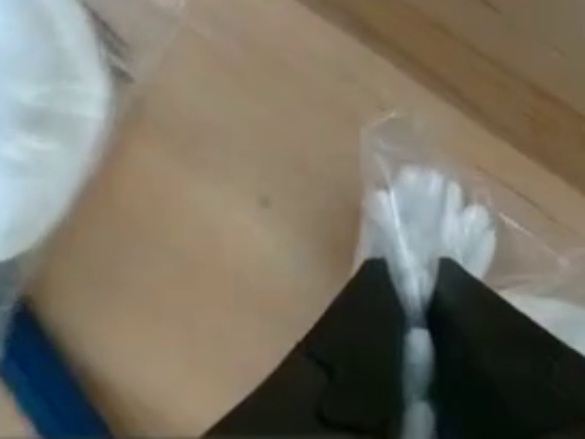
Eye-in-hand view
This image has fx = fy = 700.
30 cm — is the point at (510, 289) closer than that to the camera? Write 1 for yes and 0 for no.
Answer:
1
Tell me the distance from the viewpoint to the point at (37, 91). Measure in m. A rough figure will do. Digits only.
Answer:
0.11
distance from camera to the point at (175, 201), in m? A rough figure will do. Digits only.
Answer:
0.14
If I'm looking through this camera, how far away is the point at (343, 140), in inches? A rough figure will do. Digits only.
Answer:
5
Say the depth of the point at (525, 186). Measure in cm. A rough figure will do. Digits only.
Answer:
12
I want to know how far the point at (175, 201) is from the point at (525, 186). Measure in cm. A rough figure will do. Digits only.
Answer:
6
